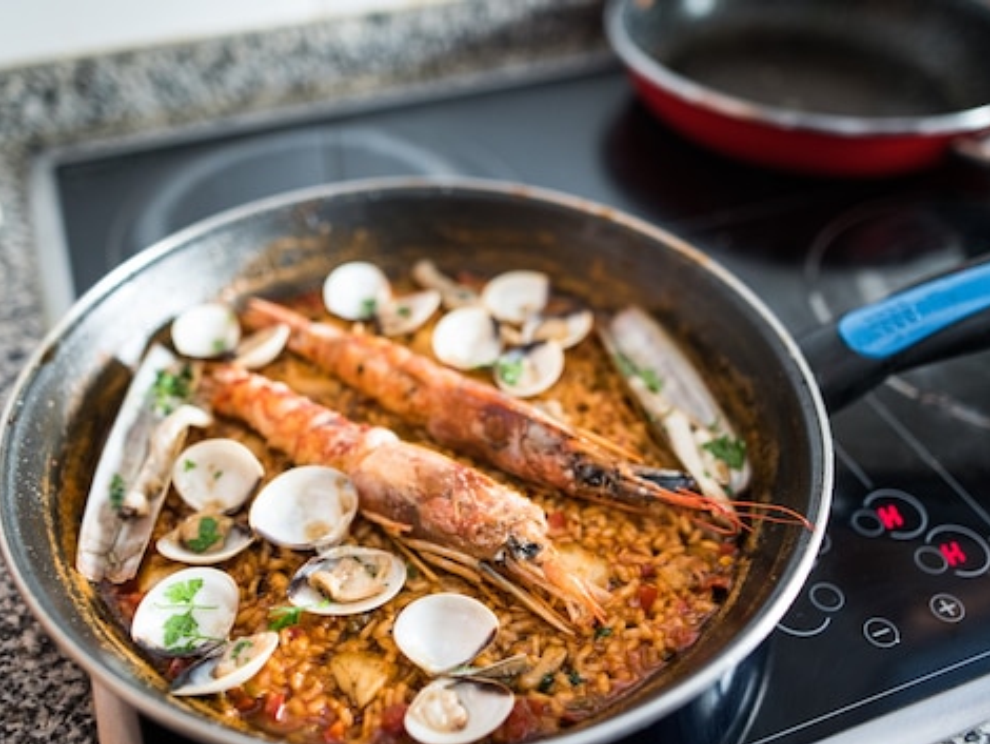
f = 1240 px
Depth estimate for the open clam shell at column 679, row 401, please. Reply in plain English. The distance from the camera to the open clam shell at column 679, row 401 is 42.1 cm.
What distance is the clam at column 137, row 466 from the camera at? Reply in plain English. The clam at column 137, row 466 has a depth from the camera of 39.8 cm.
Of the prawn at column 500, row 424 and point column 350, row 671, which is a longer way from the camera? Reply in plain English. Between the prawn at column 500, row 424 and point column 350, row 671, the greater distance from the camera belongs to the prawn at column 500, row 424.
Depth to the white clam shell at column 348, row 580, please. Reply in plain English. The white clam shell at column 348, row 580 sits 36.7 cm from the camera.
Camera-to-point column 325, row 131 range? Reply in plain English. Point column 325, row 131 lies at roughly 55.3 cm from the camera.
